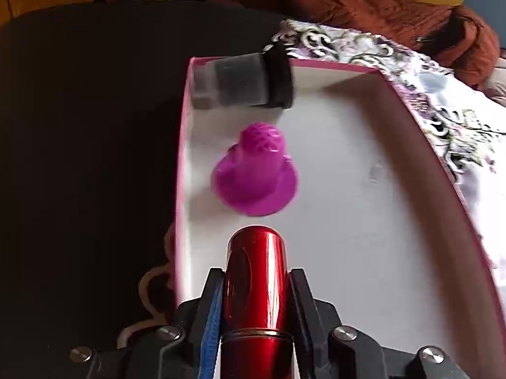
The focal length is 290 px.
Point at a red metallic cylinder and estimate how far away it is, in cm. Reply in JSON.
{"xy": [255, 349], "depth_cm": 8.4}
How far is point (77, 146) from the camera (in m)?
0.211
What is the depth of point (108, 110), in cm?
23.8
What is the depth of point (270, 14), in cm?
38.7
